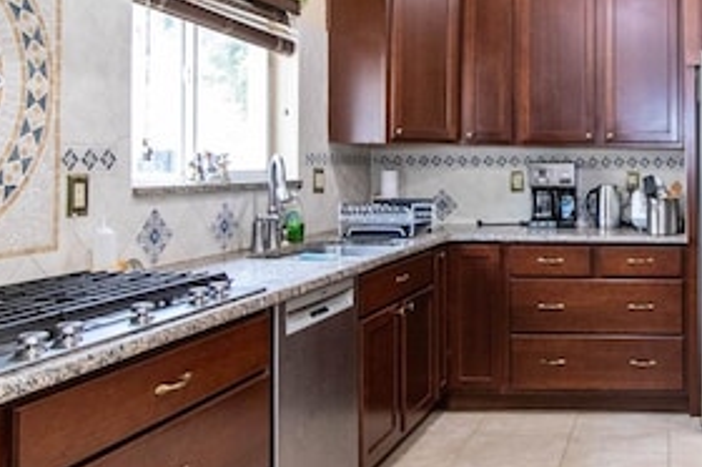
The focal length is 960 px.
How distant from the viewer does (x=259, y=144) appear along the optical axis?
4411 mm

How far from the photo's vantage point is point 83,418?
1.76m

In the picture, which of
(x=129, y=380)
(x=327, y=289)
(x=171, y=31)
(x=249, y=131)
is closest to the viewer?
(x=129, y=380)

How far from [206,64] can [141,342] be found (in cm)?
221

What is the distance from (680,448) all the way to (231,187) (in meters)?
2.23

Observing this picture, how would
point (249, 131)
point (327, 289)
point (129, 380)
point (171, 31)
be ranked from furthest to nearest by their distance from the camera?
point (249, 131) → point (171, 31) → point (327, 289) → point (129, 380)

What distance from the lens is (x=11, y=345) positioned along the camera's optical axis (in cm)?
173

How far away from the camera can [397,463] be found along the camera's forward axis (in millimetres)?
3973

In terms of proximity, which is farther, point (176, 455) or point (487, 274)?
point (487, 274)

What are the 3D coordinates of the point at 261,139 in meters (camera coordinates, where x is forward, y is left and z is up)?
(4.43, 0.38, 0.42)

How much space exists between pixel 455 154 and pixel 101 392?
393 centimetres

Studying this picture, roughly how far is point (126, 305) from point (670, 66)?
11.8 ft

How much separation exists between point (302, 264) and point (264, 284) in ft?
2.03

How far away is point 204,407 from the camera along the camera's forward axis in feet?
7.29

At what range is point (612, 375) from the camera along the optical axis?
4.64 metres

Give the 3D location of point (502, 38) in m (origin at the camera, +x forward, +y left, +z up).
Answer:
(5.07, -0.81, 1.03)

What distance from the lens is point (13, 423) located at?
158cm

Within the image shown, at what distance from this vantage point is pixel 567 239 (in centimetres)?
463

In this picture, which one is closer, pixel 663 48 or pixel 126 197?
pixel 126 197

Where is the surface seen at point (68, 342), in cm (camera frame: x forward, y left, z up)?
(178, 49, -20)

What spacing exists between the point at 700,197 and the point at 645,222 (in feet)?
2.40

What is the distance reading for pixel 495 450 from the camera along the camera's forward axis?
13.6 feet

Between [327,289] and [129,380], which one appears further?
[327,289]
